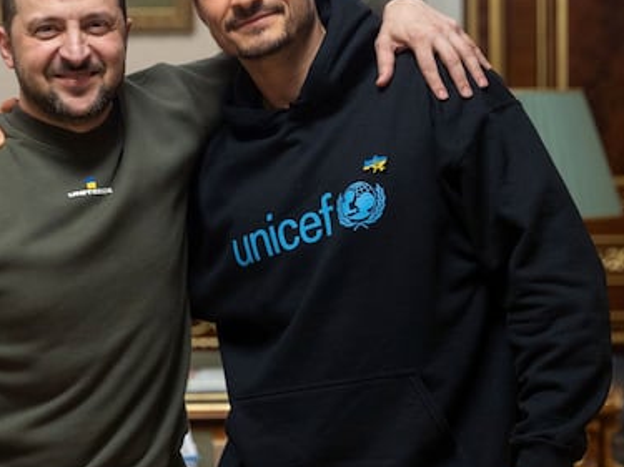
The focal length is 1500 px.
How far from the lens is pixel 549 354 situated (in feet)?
5.79

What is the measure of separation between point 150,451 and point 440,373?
0.38 metres

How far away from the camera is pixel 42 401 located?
1845 mm

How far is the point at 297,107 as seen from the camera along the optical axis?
1893mm

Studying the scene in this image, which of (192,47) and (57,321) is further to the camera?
(192,47)

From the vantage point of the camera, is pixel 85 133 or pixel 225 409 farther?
pixel 225 409

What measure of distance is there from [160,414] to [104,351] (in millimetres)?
129

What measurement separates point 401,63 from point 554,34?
13.1 feet

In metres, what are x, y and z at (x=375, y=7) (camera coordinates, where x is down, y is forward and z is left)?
(-0.31, 2.05, -0.09)

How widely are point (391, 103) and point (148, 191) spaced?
33cm

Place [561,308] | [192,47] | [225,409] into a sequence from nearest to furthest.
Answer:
1. [561,308]
2. [225,409]
3. [192,47]

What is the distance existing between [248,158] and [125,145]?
16 centimetres

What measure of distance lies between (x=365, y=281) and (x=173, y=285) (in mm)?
255

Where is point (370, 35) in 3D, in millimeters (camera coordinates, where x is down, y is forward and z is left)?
(-254, 1939, -74)

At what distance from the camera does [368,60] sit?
6.34ft

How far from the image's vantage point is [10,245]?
71.6 inches

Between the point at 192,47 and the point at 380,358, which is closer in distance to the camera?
the point at 380,358

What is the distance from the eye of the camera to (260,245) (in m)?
1.88

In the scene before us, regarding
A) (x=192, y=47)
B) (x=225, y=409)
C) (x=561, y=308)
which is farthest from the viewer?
(x=192, y=47)

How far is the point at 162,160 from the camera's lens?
1.94 meters

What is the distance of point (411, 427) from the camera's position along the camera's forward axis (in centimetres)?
180

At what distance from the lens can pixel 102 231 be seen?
185 cm

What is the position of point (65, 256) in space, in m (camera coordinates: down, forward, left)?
(0.03, 1.83, 0.30)
